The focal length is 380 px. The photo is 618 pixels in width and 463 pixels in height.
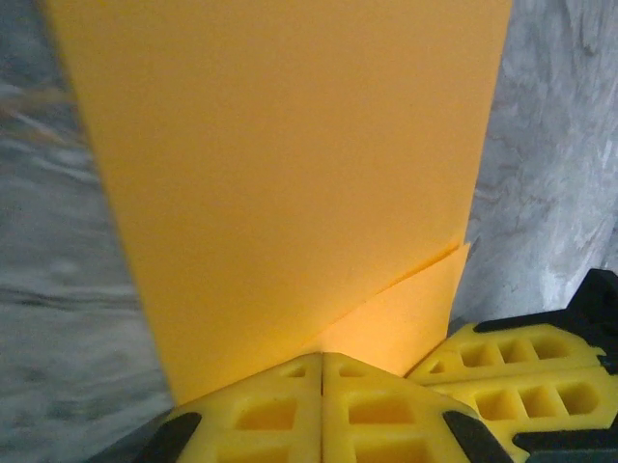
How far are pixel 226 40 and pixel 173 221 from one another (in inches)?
1.06

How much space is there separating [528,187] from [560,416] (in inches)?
4.08

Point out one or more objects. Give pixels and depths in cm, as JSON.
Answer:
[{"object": "paper", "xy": [289, 173], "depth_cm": 6.9}]

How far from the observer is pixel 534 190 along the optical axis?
0.599 ft

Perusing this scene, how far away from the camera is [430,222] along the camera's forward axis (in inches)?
4.46

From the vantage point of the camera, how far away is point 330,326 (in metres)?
0.092

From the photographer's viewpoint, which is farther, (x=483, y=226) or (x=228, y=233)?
(x=483, y=226)

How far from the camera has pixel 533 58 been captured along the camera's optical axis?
133 millimetres

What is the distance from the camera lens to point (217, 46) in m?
0.052

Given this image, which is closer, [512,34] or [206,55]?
[206,55]

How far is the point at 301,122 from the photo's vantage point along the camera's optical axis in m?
0.067

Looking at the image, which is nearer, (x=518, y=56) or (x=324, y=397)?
(x=324, y=397)

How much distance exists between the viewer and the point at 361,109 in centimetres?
7.7

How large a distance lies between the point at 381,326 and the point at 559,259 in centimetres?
24.3

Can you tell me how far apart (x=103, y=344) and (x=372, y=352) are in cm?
7.7

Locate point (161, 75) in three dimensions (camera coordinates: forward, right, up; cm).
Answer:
(4.8, -2.0, 2.0)

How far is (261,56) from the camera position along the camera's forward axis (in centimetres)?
5.8

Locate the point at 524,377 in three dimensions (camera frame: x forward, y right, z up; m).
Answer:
(0.120, 0.067, -0.047)
